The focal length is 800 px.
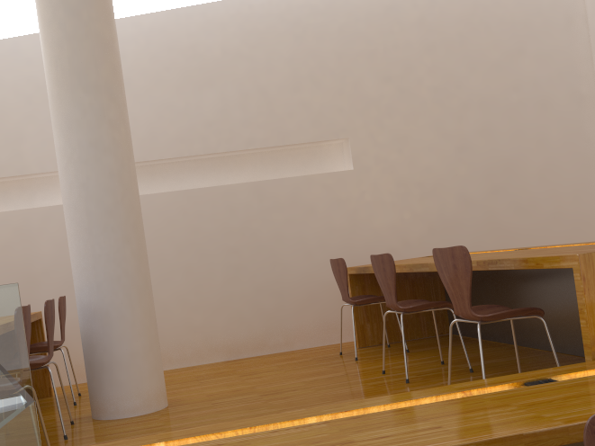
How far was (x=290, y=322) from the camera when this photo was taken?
636cm

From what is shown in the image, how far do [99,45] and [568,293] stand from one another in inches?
113

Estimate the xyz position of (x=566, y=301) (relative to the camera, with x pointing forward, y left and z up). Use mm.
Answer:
(4396, -1461, -431)

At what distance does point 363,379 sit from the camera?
177 inches

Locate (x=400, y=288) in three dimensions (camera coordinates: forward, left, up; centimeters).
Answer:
(602, -77, -49)

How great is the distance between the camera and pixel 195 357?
6.19m

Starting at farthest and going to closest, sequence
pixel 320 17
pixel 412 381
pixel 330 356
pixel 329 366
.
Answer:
pixel 320 17 → pixel 330 356 → pixel 329 366 → pixel 412 381

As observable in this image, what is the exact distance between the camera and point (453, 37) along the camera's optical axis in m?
6.80

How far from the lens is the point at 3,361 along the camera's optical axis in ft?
8.02

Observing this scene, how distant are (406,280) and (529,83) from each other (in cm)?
216

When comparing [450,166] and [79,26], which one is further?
[450,166]

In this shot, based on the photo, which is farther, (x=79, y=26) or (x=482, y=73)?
(x=482, y=73)

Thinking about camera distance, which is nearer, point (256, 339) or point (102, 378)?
point (102, 378)

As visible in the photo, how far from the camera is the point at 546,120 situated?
692 centimetres

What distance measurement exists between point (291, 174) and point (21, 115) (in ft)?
7.18

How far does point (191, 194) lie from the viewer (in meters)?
6.27

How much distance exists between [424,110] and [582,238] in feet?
5.75

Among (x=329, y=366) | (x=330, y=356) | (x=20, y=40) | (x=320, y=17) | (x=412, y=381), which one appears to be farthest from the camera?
(x=320, y=17)

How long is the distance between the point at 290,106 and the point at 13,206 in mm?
2332

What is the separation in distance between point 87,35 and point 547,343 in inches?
122

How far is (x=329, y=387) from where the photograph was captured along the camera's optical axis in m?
4.38

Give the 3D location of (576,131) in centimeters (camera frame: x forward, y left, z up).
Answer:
(697, -237, 77)

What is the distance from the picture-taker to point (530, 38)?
22.8 ft
